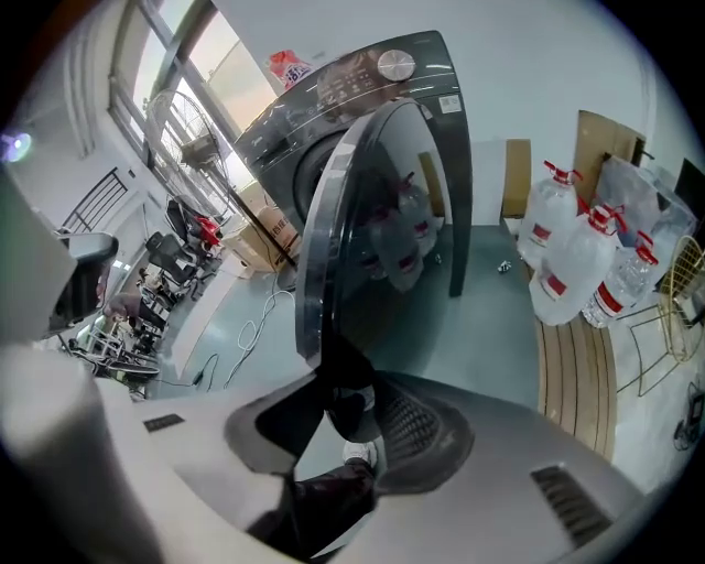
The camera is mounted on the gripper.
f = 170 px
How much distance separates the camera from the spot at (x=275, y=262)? 139.4 centimeters from the camera.
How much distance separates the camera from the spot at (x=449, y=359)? 53.8 centimeters from the camera.
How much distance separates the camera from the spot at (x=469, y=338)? 54.6 centimeters from the camera.
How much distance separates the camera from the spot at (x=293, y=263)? 123.5 centimeters from the camera.
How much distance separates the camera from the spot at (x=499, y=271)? 62.8 centimeters from the camera.
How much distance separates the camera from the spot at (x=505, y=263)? 61.2 centimeters from the camera.
